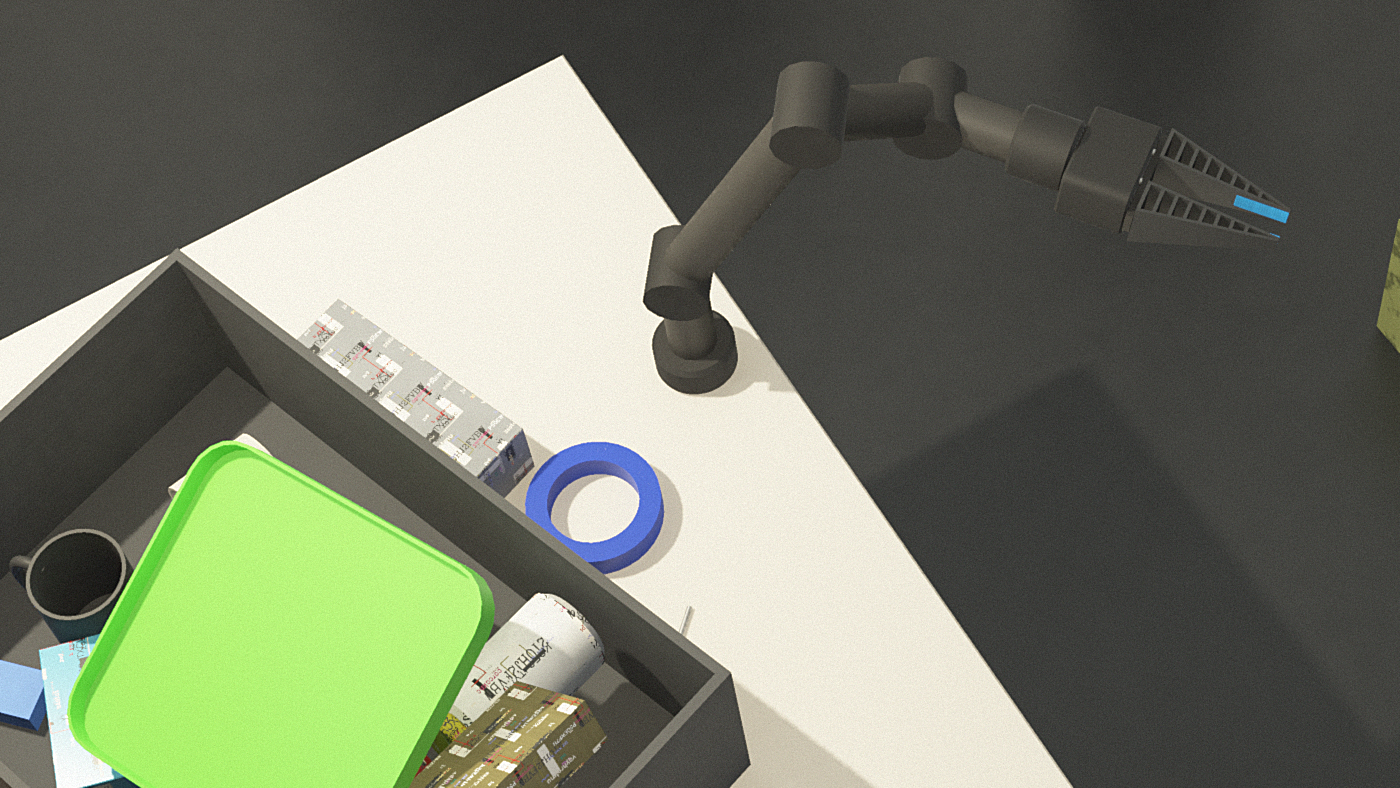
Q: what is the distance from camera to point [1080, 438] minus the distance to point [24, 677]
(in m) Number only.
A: 1.05
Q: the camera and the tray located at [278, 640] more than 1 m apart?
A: Yes.
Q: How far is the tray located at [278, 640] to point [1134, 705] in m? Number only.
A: 1.33
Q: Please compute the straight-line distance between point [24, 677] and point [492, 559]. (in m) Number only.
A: 0.39
